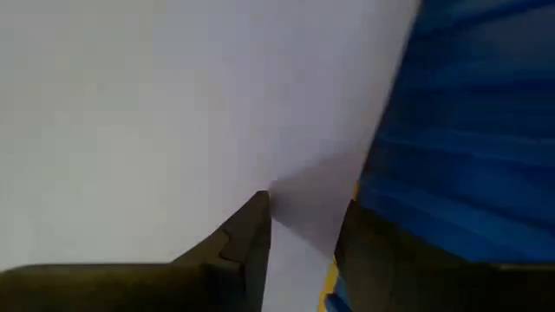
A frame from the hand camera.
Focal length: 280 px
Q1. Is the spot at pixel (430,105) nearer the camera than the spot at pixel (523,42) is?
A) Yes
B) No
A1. B) No

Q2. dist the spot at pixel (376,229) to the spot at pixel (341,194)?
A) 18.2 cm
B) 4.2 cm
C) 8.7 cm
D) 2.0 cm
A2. B) 4.2 cm

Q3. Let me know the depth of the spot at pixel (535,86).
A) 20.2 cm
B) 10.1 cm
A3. B) 10.1 cm

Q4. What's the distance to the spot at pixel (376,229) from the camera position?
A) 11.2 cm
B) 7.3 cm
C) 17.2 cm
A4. B) 7.3 cm

